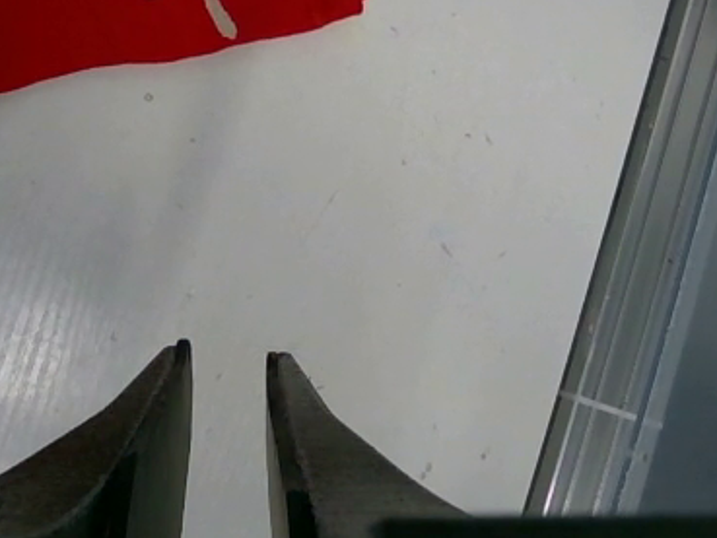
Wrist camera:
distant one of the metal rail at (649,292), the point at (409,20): The metal rail at (649,292).
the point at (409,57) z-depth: 34.7 centimetres.
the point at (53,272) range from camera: 25.3 centimetres.
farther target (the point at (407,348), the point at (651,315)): The point at (651,315).
